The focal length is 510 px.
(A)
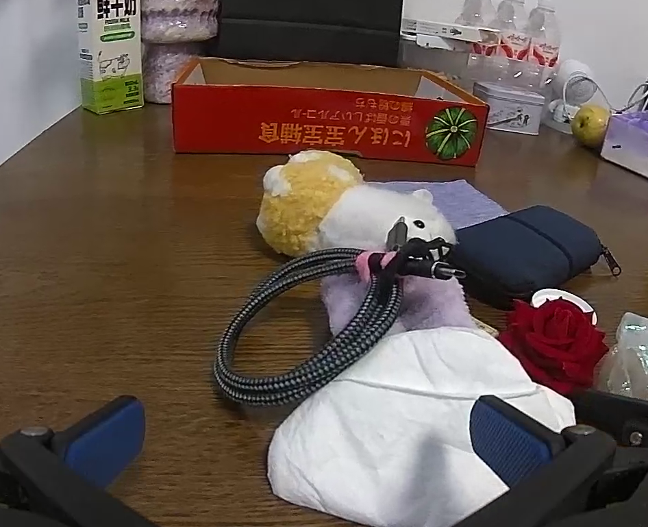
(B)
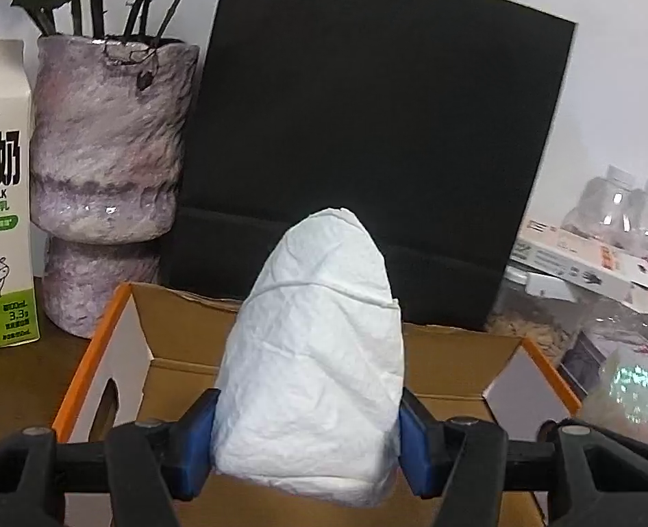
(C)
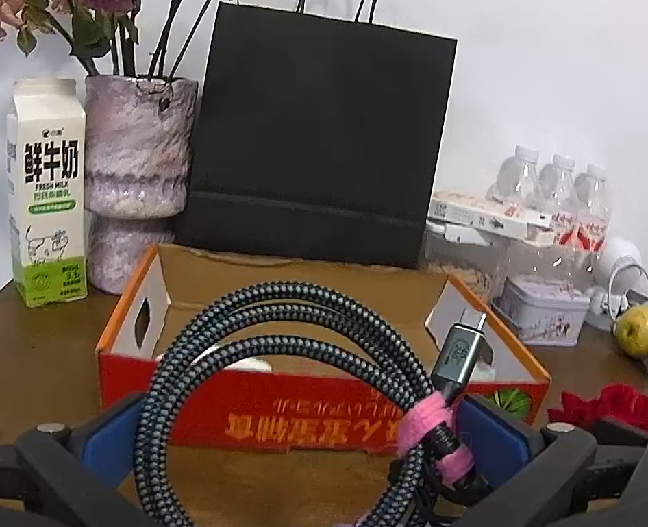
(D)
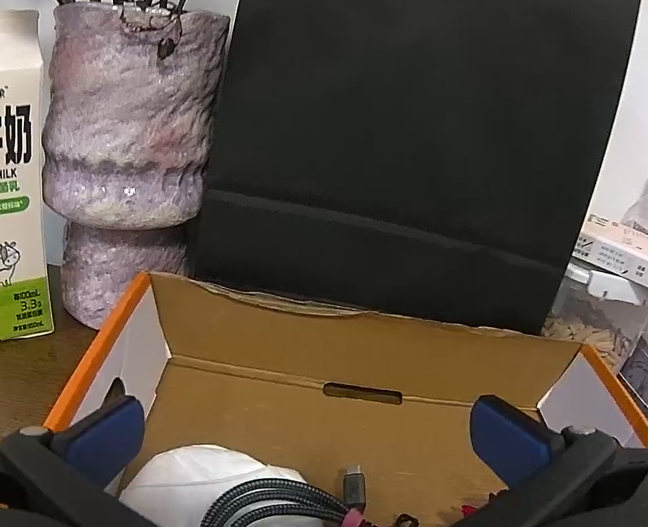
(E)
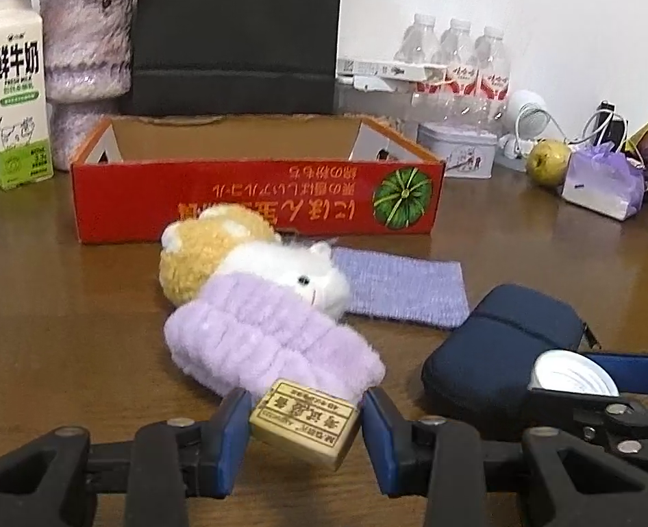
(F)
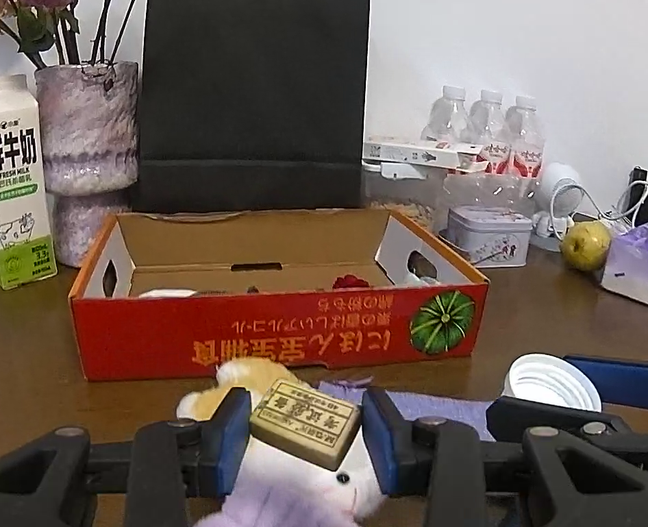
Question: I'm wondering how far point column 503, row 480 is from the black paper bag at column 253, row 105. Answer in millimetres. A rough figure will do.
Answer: 505

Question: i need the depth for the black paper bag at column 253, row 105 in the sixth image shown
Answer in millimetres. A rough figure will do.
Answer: 537

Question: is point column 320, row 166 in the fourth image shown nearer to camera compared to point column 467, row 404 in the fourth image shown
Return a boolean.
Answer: true

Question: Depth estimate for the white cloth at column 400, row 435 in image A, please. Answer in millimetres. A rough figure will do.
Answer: 172

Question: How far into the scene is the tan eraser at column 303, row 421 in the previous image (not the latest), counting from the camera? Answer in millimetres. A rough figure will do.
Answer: 148

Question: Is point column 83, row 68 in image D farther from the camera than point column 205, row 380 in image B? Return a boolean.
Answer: false

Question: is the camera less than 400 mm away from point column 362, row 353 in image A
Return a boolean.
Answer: true

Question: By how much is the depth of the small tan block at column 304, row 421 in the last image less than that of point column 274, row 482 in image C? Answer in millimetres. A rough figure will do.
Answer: 163

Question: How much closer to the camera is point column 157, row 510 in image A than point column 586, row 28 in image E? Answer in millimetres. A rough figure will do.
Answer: 604

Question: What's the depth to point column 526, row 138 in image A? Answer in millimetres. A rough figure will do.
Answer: 688

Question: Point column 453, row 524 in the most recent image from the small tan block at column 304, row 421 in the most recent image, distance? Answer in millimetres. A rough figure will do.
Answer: 87

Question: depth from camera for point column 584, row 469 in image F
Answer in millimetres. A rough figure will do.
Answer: 82

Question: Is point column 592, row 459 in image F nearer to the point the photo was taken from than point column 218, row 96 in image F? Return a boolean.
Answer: true

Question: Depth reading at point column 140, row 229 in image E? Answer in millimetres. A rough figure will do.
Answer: 400

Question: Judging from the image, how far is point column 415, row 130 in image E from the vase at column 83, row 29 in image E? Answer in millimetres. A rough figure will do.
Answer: 467

